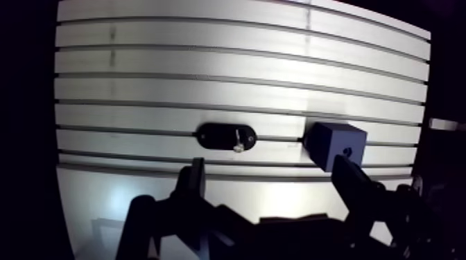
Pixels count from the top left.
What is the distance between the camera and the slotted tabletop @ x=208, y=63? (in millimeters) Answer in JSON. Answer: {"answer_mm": 440}
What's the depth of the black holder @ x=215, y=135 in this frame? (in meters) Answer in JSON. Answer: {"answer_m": 0.457}
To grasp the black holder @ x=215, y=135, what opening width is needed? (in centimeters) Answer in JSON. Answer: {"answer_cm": 4.5}
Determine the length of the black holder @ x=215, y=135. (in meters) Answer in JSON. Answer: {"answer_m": 0.114}
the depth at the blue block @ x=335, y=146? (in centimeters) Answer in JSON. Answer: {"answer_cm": 41.7}
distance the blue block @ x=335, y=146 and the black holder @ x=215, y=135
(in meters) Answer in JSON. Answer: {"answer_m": 0.205}
